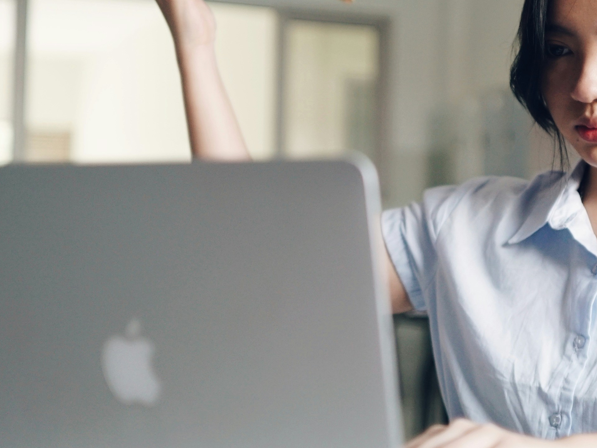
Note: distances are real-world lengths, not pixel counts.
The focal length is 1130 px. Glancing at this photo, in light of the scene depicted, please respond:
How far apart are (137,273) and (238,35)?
22.4 ft

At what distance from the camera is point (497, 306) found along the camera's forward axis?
1.15 meters

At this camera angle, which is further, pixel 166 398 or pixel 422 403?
pixel 422 403

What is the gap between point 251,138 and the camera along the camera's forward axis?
7.38 m

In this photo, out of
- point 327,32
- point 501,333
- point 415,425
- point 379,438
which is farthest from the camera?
point 327,32

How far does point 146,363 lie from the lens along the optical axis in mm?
644

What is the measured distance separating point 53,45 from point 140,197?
7.77m

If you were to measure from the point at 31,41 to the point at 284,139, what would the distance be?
1610 mm

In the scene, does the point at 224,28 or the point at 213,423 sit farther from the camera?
the point at 224,28

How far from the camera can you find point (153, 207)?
2.02 feet

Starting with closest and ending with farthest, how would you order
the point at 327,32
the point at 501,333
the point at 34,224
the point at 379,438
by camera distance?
1. the point at 379,438
2. the point at 34,224
3. the point at 501,333
4. the point at 327,32

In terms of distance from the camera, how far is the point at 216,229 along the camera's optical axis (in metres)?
0.59

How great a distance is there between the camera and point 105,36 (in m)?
8.12

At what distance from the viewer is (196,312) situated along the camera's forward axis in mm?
612

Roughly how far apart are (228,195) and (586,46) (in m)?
0.62

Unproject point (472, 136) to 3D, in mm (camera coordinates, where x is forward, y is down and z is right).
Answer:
(6684, -522, 1040)

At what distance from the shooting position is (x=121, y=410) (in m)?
0.67

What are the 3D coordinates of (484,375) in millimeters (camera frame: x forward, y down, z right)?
(1149, 155, 190)

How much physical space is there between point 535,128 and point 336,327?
4954 mm

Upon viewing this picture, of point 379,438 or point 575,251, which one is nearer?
point 379,438

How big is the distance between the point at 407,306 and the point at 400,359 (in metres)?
5.30

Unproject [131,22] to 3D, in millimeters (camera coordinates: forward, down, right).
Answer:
(7953, -1405, -1154)

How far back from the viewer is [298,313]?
1.86 feet
